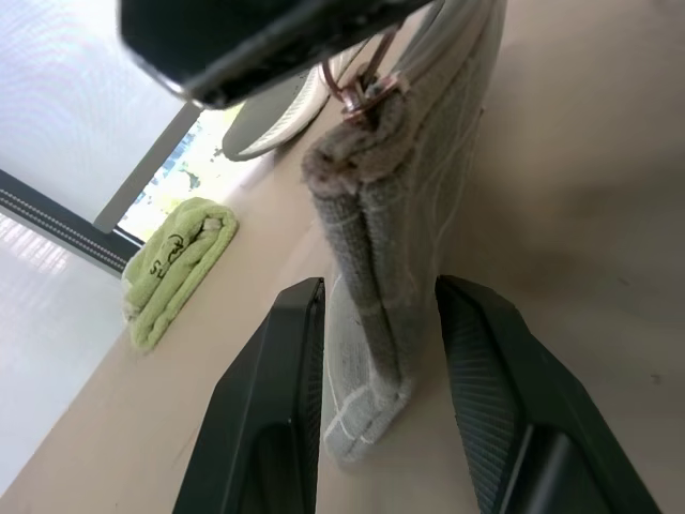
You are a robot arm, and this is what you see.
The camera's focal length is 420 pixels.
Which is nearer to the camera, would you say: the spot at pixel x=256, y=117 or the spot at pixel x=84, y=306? The spot at pixel x=256, y=117.
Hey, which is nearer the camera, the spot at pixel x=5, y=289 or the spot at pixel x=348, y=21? The spot at pixel x=348, y=21.
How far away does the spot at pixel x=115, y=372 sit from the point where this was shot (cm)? Approx. 46.9cm.
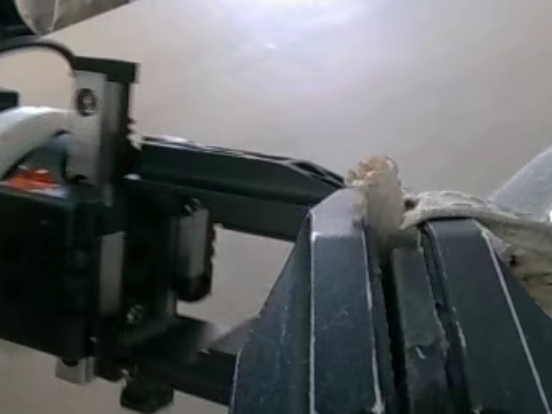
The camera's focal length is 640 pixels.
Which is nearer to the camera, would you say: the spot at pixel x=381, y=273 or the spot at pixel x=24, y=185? The spot at pixel x=381, y=273.
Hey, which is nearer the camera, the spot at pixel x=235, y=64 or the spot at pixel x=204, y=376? The spot at pixel x=204, y=376.
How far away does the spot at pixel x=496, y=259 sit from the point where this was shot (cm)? Approx. 7.3cm.
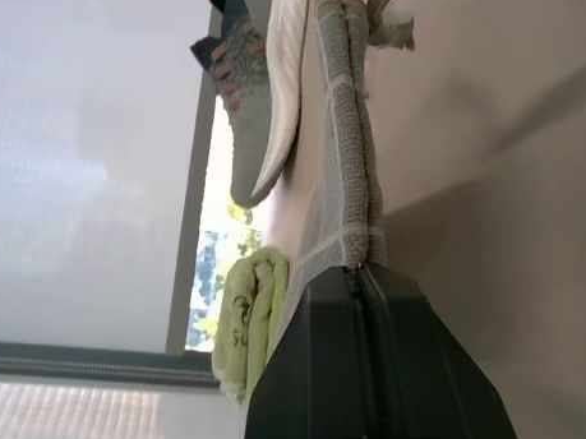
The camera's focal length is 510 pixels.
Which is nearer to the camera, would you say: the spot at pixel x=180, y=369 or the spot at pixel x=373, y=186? The spot at pixel x=373, y=186.
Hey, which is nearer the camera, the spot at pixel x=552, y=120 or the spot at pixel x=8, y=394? The spot at pixel x=552, y=120.
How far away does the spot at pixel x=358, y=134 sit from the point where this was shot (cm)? Approx. 10.6cm.
